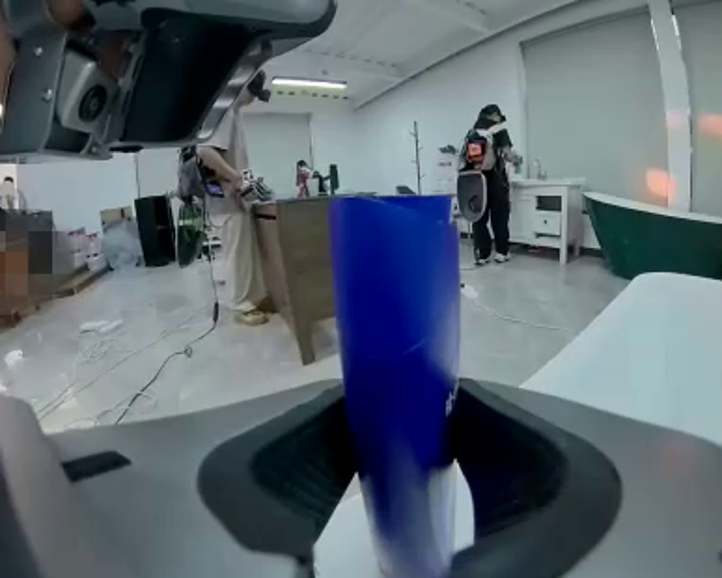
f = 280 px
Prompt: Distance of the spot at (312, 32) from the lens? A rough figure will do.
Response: 0.1 meters

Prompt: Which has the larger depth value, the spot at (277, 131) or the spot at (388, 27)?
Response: the spot at (277, 131)

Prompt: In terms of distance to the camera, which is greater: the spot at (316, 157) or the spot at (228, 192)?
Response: the spot at (316, 157)

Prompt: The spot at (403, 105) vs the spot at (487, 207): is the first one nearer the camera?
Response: no

